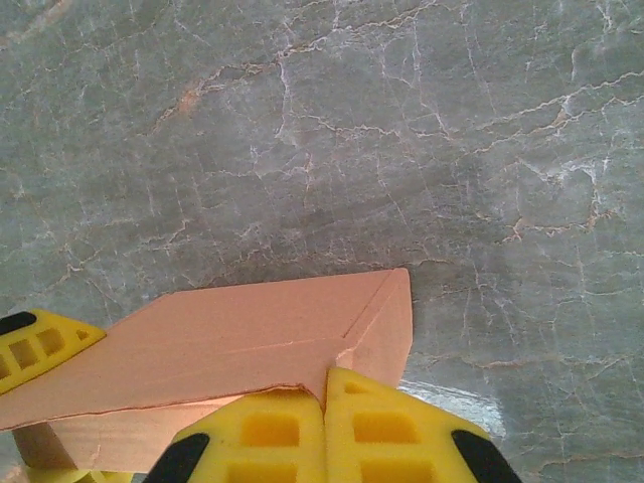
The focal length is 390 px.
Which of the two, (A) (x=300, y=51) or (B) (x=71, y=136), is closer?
(A) (x=300, y=51)

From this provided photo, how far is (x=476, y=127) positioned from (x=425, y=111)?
0.025m

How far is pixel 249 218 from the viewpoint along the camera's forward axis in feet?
0.750

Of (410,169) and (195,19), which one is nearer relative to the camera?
(410,169)

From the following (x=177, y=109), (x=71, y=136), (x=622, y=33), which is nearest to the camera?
(x=622, y=33)

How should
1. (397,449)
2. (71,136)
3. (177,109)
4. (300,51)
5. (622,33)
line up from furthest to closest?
1. (71,136)
2. (177,109)
3. (300,51)
4. (622,33)
5. (397,449)

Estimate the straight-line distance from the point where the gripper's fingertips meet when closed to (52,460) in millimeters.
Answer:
119

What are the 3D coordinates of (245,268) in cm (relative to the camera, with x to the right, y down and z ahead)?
(-4.8, 1.8, 23.4)

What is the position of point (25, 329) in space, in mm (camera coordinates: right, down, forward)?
(-120, 36, 155)

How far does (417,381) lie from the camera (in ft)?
0.693

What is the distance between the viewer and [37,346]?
0.156 metres

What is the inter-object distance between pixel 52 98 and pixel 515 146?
28.7 cm

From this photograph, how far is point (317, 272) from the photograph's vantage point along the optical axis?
0.220 m

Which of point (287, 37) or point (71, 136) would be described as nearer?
point (287, 37)

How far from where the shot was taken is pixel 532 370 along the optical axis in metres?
0.192

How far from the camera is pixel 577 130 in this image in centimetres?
17.3

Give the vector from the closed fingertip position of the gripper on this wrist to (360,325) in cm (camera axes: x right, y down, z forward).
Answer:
(1.1, -0.6, 3.9)

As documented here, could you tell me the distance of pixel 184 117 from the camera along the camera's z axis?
9.15 inches

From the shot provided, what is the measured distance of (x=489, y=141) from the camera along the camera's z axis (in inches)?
7.26

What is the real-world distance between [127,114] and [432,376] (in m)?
0.239

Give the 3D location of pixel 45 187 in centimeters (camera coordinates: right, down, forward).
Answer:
(-19.8, -3.6, 27.4)

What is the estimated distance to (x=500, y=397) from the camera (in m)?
0.199

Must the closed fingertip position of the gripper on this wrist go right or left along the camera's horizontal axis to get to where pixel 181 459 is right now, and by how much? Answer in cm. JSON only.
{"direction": "left", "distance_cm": 2.1}

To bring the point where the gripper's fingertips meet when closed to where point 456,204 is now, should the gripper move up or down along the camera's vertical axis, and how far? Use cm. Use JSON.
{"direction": "up", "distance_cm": 5.2}

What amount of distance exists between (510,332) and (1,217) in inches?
13.96

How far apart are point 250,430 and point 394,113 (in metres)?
0.166

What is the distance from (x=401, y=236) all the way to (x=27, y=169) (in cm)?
26.7
